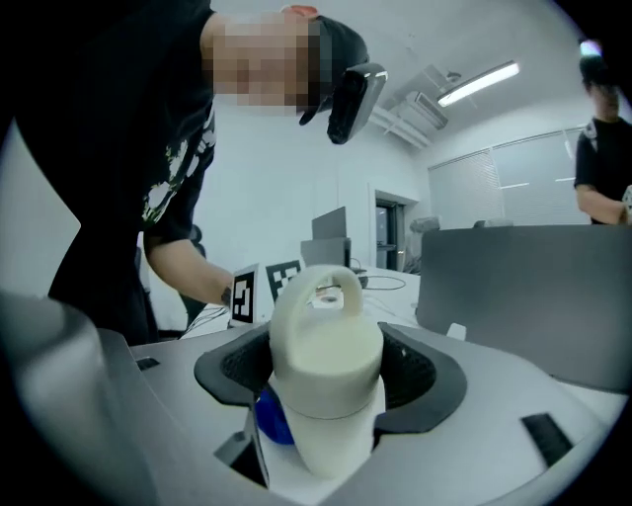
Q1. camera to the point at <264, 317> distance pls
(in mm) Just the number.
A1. 124

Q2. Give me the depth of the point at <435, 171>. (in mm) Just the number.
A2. 2051

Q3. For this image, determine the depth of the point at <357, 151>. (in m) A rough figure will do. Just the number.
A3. 1.90

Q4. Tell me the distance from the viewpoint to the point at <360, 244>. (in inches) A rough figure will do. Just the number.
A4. 77

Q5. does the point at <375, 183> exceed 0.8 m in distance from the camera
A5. Yes

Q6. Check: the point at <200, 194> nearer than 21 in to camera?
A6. No

